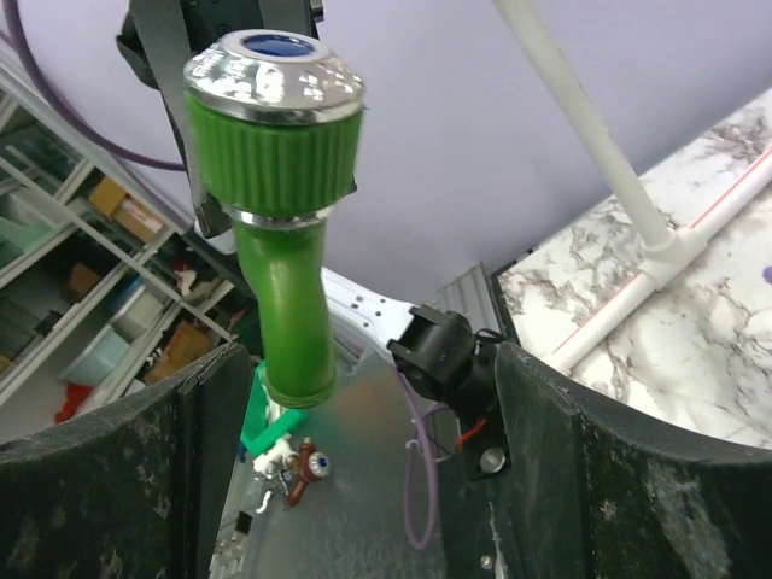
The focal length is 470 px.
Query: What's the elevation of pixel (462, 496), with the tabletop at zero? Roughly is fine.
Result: Its height is 0 mm.
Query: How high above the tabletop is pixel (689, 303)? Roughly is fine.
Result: It's 0 mm up.
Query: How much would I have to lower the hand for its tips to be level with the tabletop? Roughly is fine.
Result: The drop is 325 mm.
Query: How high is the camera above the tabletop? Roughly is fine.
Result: The camera is at 392 mm.
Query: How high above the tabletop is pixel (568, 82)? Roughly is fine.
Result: It's 251 mm up.
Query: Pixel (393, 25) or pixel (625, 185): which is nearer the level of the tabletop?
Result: It's pixel (625, 185).
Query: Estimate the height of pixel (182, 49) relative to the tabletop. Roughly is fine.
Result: Its height is 436 mm.
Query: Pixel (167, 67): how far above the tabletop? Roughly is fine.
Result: It's 435 mm up.
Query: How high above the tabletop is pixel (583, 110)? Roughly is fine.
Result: It's 222 mm up.
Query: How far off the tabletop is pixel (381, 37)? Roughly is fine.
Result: Its height is 368 mm.
